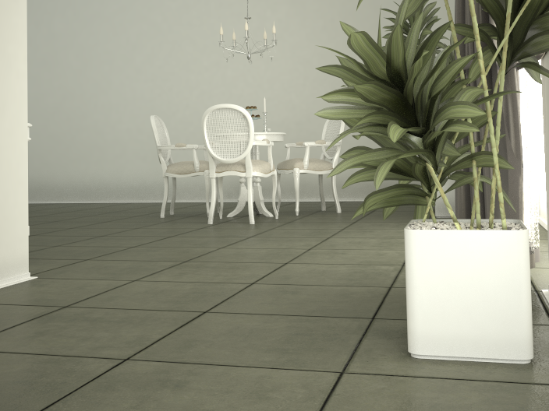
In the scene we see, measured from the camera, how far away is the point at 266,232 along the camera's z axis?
537cm

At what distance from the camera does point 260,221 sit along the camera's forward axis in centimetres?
635

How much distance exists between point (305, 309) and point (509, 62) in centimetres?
114

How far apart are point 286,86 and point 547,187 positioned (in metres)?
6.68

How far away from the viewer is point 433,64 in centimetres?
186

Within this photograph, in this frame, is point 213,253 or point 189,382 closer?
point 189,382

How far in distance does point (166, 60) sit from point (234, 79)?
3.47 ft

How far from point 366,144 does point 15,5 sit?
6.17 meters

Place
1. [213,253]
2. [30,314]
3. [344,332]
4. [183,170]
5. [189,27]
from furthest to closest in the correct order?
1. [189,27]
2. [183,170]
3. [213,253]
4. [30,314]
5. [344,332]

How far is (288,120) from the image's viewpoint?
9.20m

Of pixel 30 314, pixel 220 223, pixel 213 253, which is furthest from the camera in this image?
pixel 220 223

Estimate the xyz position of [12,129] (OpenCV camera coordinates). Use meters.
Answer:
(-1.26, -0.36, 3.29)

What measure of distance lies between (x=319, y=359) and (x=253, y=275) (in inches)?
56.2

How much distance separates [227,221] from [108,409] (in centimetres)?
483

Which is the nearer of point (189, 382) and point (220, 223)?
point (189, 382)

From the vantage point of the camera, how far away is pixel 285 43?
9.13 meters

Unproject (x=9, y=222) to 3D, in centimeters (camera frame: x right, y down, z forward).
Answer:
(-125, 8, 329)

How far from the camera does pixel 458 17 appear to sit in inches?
118

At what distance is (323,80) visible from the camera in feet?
29.6

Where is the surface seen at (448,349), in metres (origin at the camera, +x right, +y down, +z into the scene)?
(0.47, 0.39, 1.92)

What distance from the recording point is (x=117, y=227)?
19.9 feet

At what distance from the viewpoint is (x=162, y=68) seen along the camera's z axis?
9.63m

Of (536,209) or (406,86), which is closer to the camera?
(406,86)
